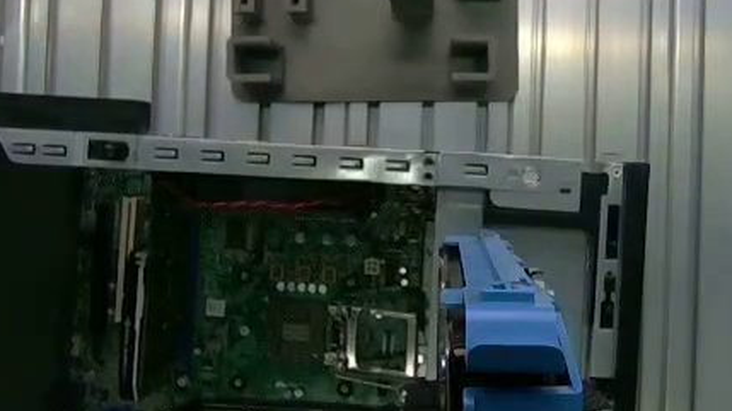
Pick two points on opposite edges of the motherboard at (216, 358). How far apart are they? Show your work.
True span ≈ 24.9 cm
Edge pixels: (67, 351), (423, 369)
Apparent span = √((423 − 67)² + (369 − 351)²) = 356 px
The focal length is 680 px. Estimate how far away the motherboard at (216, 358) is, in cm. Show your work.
Distance = focal length × true span / apparent span = 680 × 24.9 / 356 = 47.6 cm
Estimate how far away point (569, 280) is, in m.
0.338
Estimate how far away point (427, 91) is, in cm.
49.3
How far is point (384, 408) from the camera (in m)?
0.472
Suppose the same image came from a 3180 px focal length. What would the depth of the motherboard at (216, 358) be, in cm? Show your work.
Distance = focal length × true span / apparent span = 3180 × 24.9 / 356 = 222.4 cm
